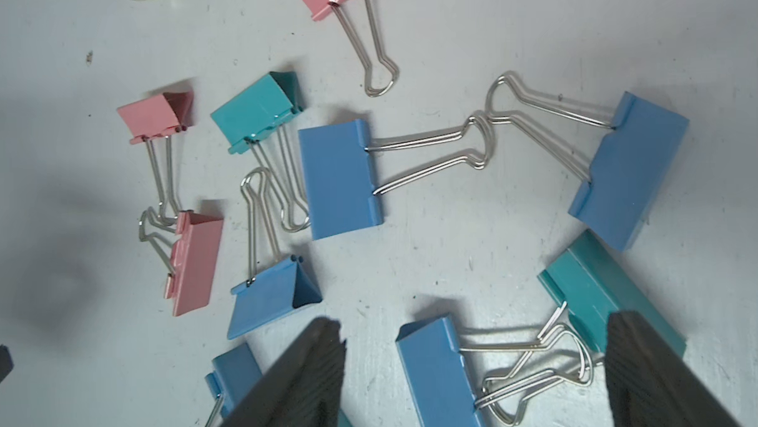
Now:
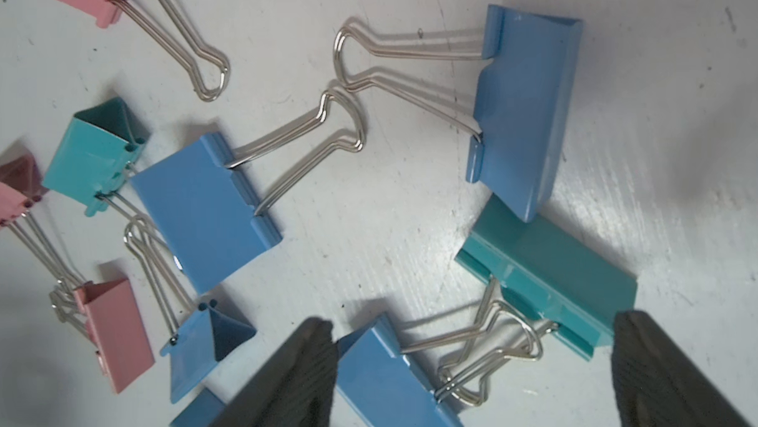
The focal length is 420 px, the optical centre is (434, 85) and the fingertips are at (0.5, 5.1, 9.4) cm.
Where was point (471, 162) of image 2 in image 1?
[577, 200]
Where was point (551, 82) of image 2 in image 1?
[661, 154]
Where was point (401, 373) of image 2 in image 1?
[454, 370]
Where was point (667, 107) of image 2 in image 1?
[740, 205]
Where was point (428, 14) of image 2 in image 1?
[571, 86]
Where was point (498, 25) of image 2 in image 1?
[628, 107]
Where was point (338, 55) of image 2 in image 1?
[490, 93]
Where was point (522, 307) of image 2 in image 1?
[583, 335]
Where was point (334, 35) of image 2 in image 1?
[492, 79]
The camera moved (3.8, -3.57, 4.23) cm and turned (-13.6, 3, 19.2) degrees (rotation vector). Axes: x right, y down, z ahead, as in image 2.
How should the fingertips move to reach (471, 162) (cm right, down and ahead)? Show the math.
Same point in image 1: (577, 200)
Lens distortion: small
Without the rotation = (577, 200) rotated by (13.6, -3, -19.2) degrees = (563, 51)
Parallax in y = 51 − 162 = -111 px
Pixels from centre = 51 − 85 = -34 px
Depth = (focal length × move down − pixels from centre × move ahead) ÷ parallax = (420 × (-3.57) − (-34) × 4.23) ÷ (-111) = (-1499.4 − (-143.82)) ÷ (-111) = -1355.58 ÷ (-111) = 12.2 cm
Right of the camera ≈ 1.1 cm
Down from the camera ≈ 2.1 cm
From the fingertips = (right, down, depth) − fingertips = (1.1, 2.1, 12.2) − (0.5, 5.1, 9.4) = (0.6, -3.0, 2.8) cm
Between the fingers? no
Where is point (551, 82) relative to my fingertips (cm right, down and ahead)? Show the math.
Same point in image 1: (661, 154)
Lens distortion: small
Without the rotation = (661, 154) rotated by (13.6, -3, -19.2) degrees = (629, -19)
Parallax in y = -19 − 82 = -101 px
Pixels from centre = -19 − 85 = -104 px
Depth = (focal length × move down − pixels from centre × move ahead) ÷ parallax = (420 × (-3.57) − (-104) × 4.23) ÷ (-101) = (-1499.4 − (-439.92)) ÷ (-101) = -1059.48 ÷ (-101) = 10.5 cm
Right of the camera = (x − centre x) × depth ÷ focal length = (551 − 434) × 10.5 ÷ 420 = 2.9 cm
Down from the camera = (y − centre y) × depth ÷ focal length = (82 − 85) × 10.5 ÷ 420 = -0.1 cm
From the fingertips = (right, down, depth) − fingertips = (2.9, -0.1, 10.5) − (0.5, 5.1, 9.4) = (2.4, -5.2, 1.1) cm
Between the fingers? no
